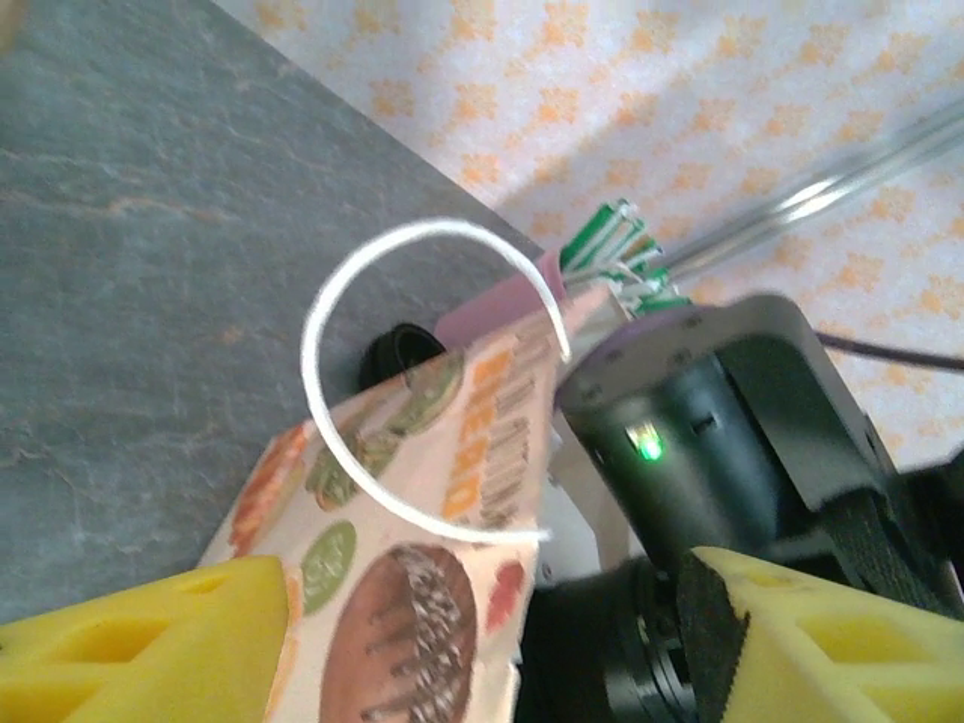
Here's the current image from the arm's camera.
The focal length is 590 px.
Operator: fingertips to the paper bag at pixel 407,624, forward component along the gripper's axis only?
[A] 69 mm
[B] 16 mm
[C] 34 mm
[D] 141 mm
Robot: A
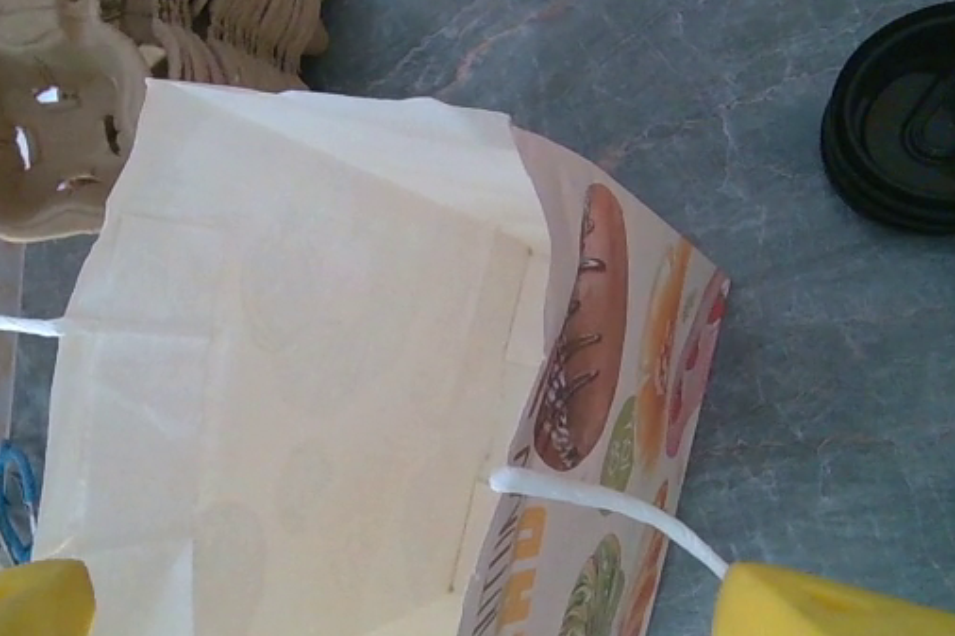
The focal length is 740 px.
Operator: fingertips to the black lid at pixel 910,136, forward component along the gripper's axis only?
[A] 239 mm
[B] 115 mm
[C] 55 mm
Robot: A
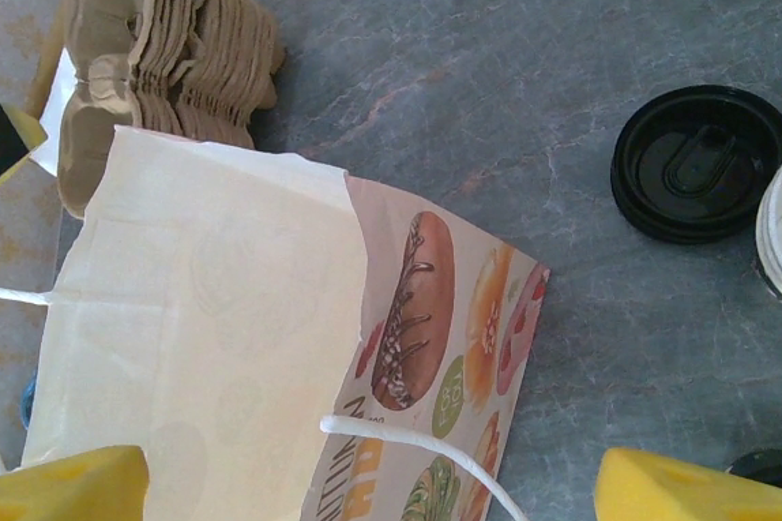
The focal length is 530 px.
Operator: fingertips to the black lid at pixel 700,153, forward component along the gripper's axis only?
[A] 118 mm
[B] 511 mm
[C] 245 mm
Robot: C
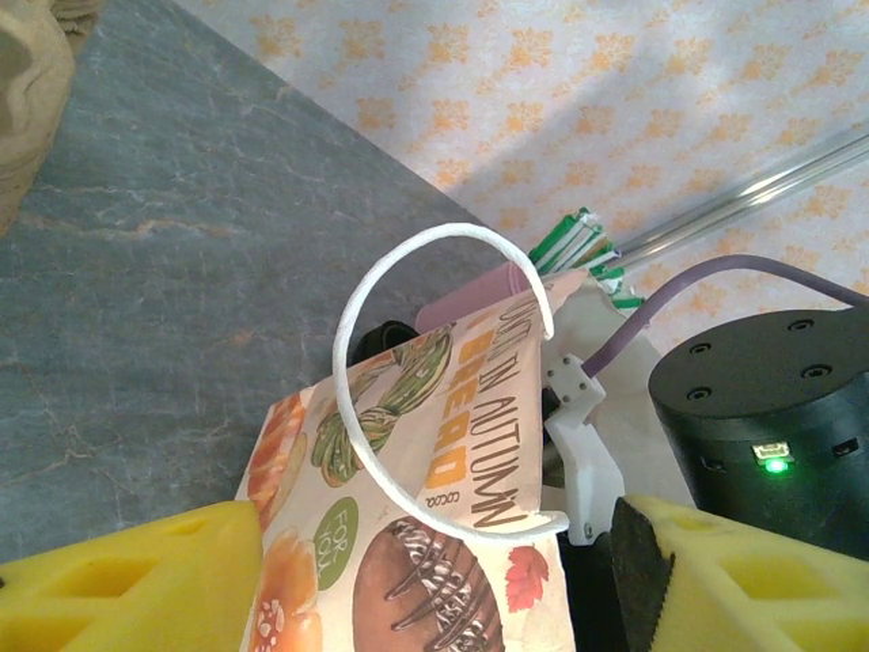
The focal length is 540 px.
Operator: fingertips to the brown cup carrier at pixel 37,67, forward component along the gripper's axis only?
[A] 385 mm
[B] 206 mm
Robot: B
